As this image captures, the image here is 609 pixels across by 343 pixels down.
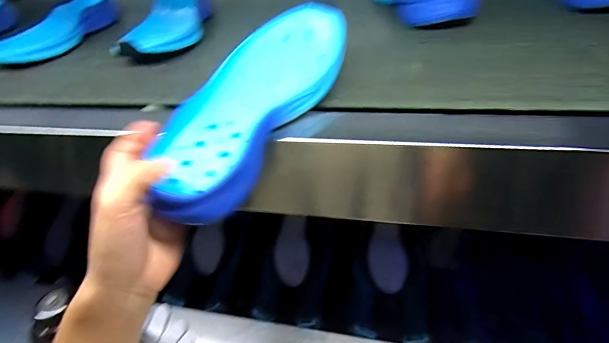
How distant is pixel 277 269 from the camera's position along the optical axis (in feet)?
2.259

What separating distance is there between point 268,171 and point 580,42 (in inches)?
20.29

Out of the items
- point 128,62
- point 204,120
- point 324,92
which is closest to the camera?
point 204,120

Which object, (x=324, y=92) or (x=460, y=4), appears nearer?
(x=324, y=92)

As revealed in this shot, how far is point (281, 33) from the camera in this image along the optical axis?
32.5 centimetres

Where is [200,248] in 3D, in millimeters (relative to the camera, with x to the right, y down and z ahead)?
(-234, 172, 720)

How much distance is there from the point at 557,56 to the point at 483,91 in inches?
4.33

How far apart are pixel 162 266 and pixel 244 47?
0.206 meters

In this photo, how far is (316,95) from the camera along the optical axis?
294 millimetres

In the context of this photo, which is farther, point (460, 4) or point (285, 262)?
point (285, 262)

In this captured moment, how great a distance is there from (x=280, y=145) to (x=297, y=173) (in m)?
0.075

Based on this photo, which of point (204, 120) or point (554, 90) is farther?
point (554, 90)

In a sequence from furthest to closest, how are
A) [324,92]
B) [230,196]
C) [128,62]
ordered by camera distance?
[128,62] → [324,92] → [230,196]

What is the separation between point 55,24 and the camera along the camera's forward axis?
0.491 metres

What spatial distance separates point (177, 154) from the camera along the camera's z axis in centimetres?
25.2

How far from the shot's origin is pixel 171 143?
0.823 ft

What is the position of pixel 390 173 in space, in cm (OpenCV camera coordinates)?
(18.0, 0.5, 73.7)

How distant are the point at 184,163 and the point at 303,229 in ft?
1.611

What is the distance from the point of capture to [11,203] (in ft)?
2.809

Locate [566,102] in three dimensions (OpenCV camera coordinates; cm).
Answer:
(21.2, -5.5, 29.5)

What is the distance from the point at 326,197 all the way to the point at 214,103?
0.513 m

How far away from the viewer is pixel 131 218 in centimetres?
19.9

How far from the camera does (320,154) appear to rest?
72.3 centimetres
